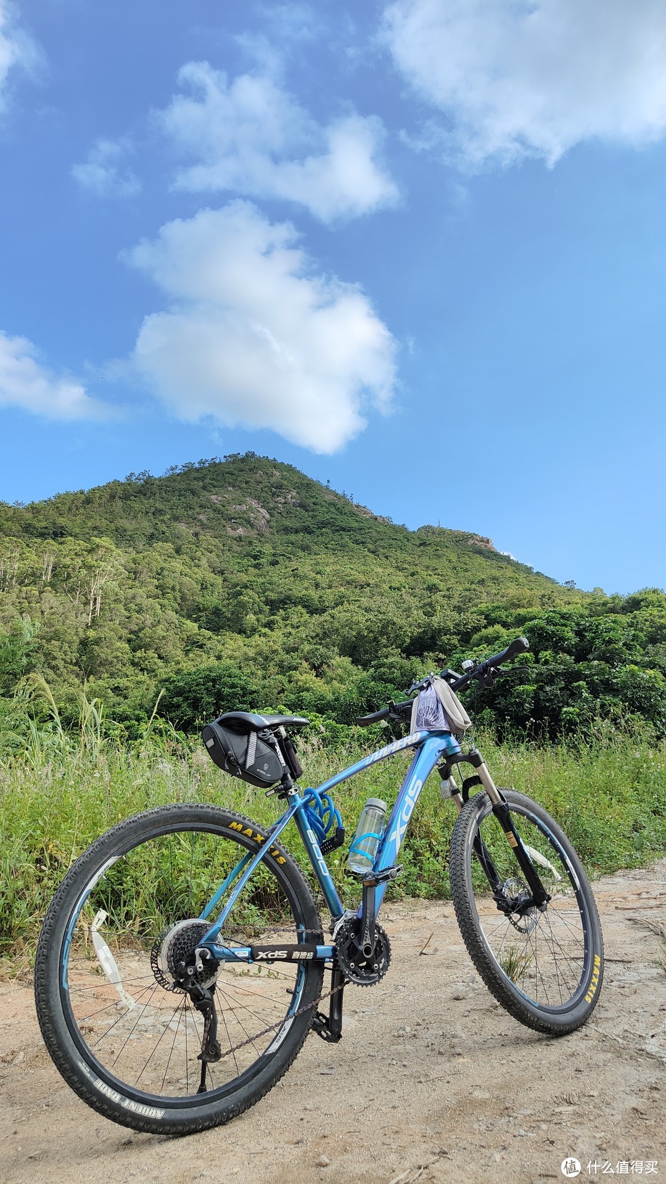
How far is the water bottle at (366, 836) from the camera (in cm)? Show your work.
Endpoints: (379, 799), (356, 873)
Actual size: about 27.3 cm
Apparent size = sqrt((379 - 356)^2 + (873 - 799)^2) = 77 px
Focal length: about 660 px
Depth = focal length * actual size / apparent size = 660 * 27.3 / 77 = 234.0 cm
